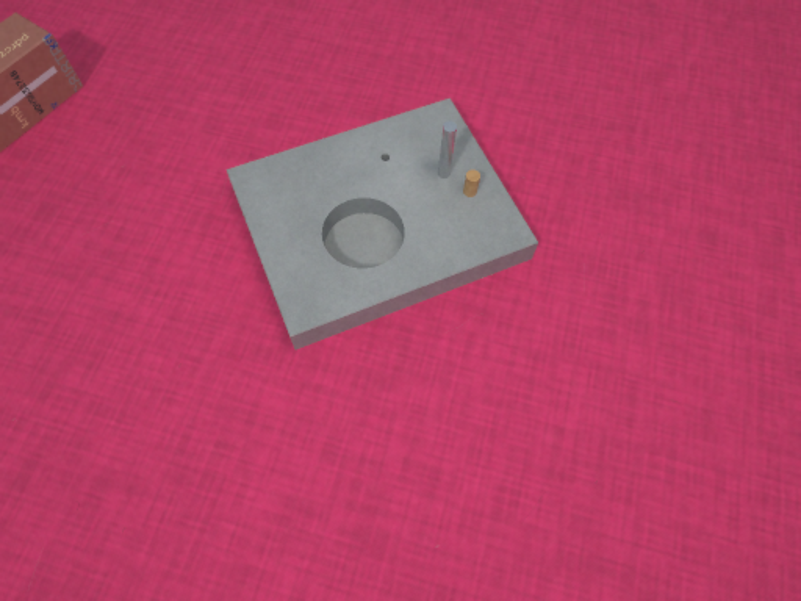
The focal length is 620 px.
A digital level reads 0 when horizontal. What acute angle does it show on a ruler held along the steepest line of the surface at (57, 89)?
90 deg
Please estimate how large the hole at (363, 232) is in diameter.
35 mm
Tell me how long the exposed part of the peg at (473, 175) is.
11 mm
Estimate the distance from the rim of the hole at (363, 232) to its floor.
12 mm
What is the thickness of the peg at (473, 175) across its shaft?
6 mm
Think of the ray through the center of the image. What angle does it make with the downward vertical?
26 deg
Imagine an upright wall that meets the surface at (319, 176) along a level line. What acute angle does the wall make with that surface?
90 deg
